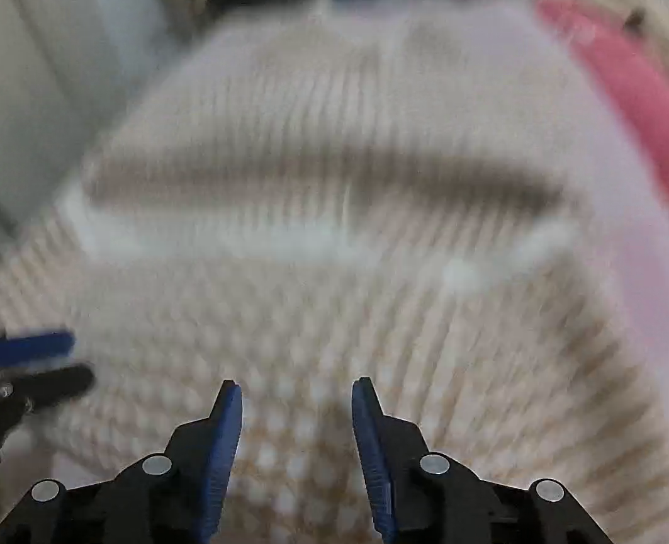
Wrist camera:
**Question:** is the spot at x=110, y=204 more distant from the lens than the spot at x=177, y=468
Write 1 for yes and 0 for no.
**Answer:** 1

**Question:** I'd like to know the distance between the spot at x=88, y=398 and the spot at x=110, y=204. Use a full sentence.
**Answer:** The 3D distance between the spot at x=88, y=398 and the spot at x=110, y=204 comes to 6.3 inches.

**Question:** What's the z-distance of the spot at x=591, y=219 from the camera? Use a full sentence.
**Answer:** Relative to the camera, the spot at x=591, y=219 sits at a depth of 7.5 inches.

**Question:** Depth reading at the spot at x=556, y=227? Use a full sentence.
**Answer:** The estimated depth of the spot at x=556, y=227 from the camera is 7.4 inches.

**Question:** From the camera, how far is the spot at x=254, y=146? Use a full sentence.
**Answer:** The range from the camera to the spot at x=254, y=146 is 10.1 inches.

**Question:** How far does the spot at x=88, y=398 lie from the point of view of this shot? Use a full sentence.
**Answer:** The depth of the spot at x=88, y=398 is 6.4 inches.

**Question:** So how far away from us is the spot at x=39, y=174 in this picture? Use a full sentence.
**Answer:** The range from the camera to the spot at x=39, y=174 is 44.1 inches.

